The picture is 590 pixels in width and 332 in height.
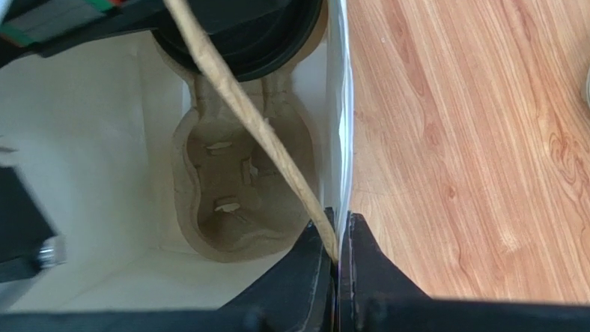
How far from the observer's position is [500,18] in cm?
37.3

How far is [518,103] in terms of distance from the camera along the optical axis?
380 mm

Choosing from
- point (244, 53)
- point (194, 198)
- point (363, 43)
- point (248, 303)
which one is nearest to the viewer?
point (248, 303)

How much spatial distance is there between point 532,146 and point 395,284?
13.64 inches

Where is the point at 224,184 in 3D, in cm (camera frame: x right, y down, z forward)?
(-4.8, 1.3, 34.2)

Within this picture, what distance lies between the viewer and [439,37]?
1.223 ft

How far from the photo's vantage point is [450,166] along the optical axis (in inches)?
15.04

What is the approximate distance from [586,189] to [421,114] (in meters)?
0.158

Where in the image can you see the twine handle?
[211, 58]

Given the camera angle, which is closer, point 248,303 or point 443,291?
point 248,303

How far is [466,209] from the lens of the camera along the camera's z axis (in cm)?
38.6

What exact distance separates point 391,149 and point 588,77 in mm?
154

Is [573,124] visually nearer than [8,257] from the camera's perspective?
No

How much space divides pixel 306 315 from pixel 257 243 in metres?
0.271

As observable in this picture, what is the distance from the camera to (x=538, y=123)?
0.381 meters

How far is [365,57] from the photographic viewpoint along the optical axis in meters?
0.373

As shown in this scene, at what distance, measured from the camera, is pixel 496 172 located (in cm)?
38.4

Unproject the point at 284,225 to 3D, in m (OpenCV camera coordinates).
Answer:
(-0.007, 0.043, 0.345)
